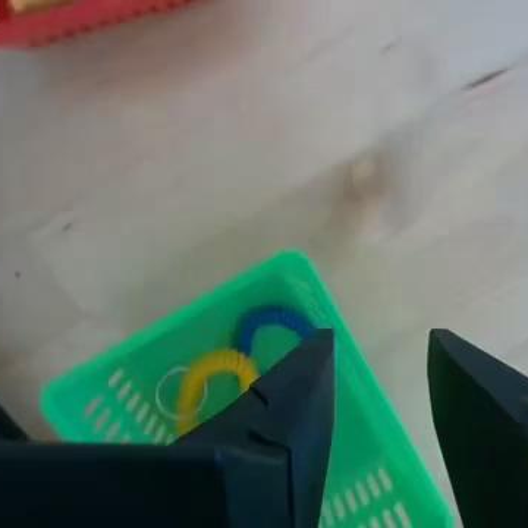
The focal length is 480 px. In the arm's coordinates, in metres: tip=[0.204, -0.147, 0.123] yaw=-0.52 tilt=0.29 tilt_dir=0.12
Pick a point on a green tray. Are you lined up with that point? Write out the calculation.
Green tray: at (99, 401)
Going straight down, the gripper lands at: (315, 284)
Gap right in the picture ≈ -0.088 m
Gap up in the picture ≈ -0.052 m
Picture right, in the arm's axes = (cos(yaw), sin(yaw)) = (cos(-0.52), sin(-0.52)) = (0.868, -0.497)
Picture up, in the arm's axes = (-sin(yaw), cos(yaw)) = (0.497, 0.868)
Move = gap right × picture right + gap up × picture up = -0.088 × (0.868, -0.497) + (-0.052) × (0.497, 0.868) = (-0.102, -0.001) m
Goal = tip + move = (0.204, -0.147) + (-0.102, -0.001) = (0.102, -0.148) m
Length of the move = √((-0.102)² + (-0.001)²) = 0.102 m
Lined up (within 0.02 m)? 0.102 ≥ 0.02, so no
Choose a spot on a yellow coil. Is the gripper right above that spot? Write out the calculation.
Yellow coil: at (225, 361)
Going straight down, the gripper lands at: (315, 284)
Gap right in the picture ≈ -0.035 m
Gap up in the picture ≈ -0.045 m
Picture right, in the arm's axes = (cos(yaw), sin(yaw)) = (cos(-0.52), sin(-0.52)) = (0.868, -0.497)
Picture up, in the arm's axes = (-sin(yaw), cos(yaw)) = (0.497, 0.868)
Move = gap right × picture right + gap up × picture up = -0.035 × (0.868, -0.497) + (-0.045) × (0.497, 0.868) = (-0.053, -0.022) m
Goal = tip + move = (0.204, -0.147) + (-0.053, -0.022) = (0.151, -0.169) m
Length of the move = √((-0.053)² + (-0.022)²) = 0.057 m
Lined up (within 0.02 m)? 0.057 ≥ 0.02, so no
